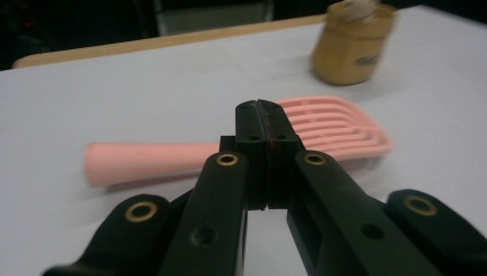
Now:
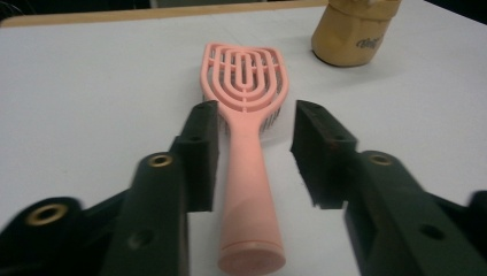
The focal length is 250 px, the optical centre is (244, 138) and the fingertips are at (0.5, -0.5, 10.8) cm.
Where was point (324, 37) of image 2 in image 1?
[322, 57]
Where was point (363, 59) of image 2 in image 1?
[362, 76]
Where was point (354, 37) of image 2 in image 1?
[351, 56]
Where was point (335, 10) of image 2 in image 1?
[330, 32]
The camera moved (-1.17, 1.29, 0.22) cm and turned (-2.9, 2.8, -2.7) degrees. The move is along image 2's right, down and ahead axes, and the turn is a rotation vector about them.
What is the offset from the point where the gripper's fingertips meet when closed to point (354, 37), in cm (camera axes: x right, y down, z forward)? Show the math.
Same point in image 1: (351, 56)
Lens distortion: small
Without the rotation = (351, 56) rotated by (2.9, -2.8, 2.7) degrees = (343, 48)
Shift in x = 343 − 354 = -11 px
Pixels from centre = 343 − 244 = 99 px
Depth = (focal length × move right − pixels from centre × move ahead) ÷ shift = (250 × (-1.17) − 99 × 0.22) ÷ (-11) = (-292.5 − 21.78) ÷ (-11) = -314.28 ÷ (-11) = 28.6 cm
Right of the camera ≈ 12.7 cm
Down from the camera ≈ -11.6 cm
Offset = (right, down, depth) − fingertips = (12.7, -11.6, 28.6) − (0.5, -0.5, 10.8) = (12.2, -11.1, 17.8) cm
Between the fingers? no
